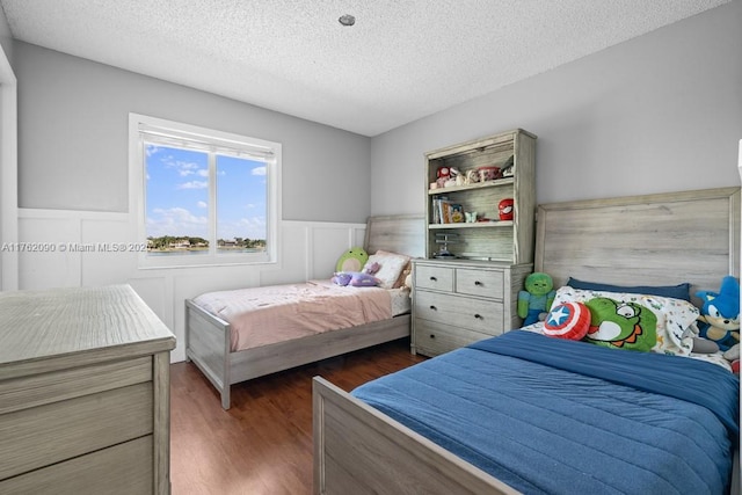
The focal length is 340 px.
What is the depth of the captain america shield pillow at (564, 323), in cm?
192.3
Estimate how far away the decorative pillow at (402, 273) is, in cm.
359.6
